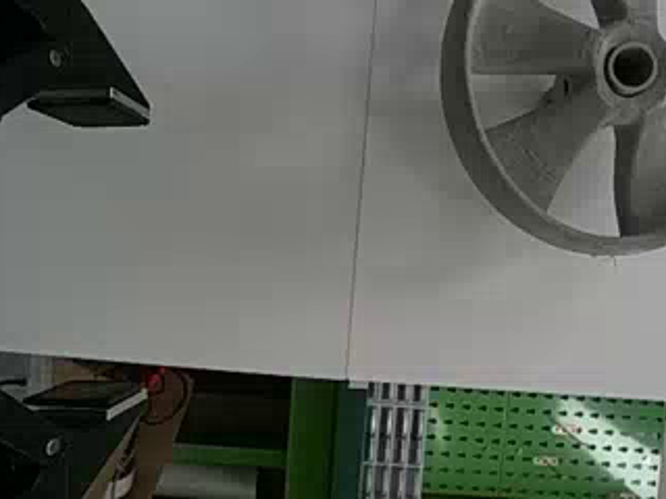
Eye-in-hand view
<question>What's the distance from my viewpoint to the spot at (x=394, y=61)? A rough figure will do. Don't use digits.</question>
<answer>Forty-five centimetres.</answer>
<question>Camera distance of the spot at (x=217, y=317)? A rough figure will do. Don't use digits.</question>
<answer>Forty-seven centimetres.</answer>
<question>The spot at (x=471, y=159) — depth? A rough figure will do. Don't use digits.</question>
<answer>Thirty-four centimetres.</answer>
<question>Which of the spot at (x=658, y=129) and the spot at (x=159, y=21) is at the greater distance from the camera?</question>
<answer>The spot at (x=159, y=21).</answer>
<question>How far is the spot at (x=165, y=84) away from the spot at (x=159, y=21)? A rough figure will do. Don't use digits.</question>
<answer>Six centimetres.</answer>
